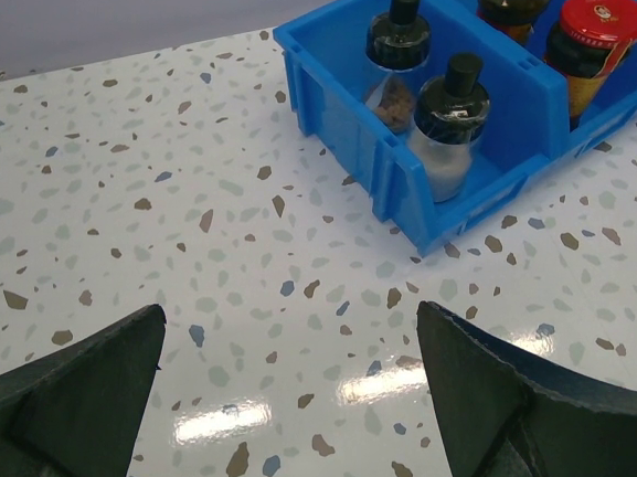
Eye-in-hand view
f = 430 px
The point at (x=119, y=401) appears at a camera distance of 0.11 metres.
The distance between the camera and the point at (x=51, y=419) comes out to 0.08 metres.
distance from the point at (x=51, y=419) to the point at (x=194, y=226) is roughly 0.36 metres
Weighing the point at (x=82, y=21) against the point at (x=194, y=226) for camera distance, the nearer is the point at (x=194, y=226).
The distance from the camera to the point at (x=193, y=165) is 0.47 metres.
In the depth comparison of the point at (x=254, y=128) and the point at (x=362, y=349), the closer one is the point at (x=362, y=349).
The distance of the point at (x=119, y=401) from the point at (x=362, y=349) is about 0.27 metres.
